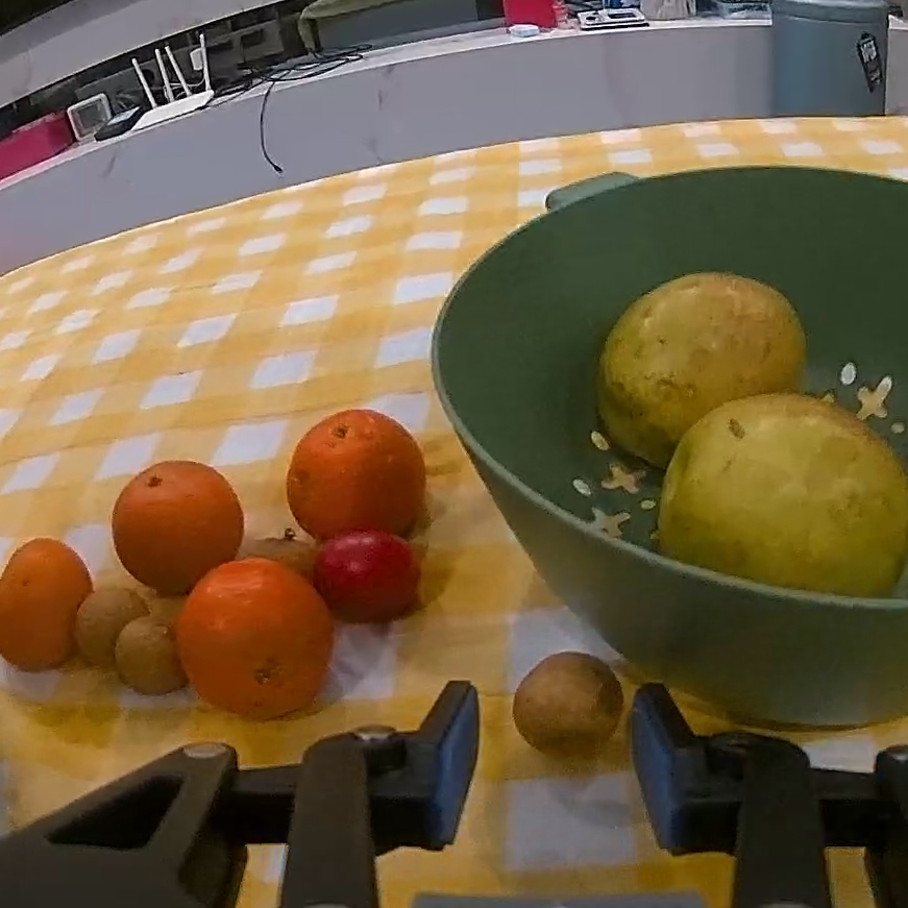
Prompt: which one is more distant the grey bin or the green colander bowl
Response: the grey bin

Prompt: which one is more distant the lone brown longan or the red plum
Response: the red plum

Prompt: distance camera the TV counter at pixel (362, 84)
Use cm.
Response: 147.8 centimetres

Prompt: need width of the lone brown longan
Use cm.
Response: 2.7 centimetres

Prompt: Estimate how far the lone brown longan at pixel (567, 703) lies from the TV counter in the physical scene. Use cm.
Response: 168.6 centimetres

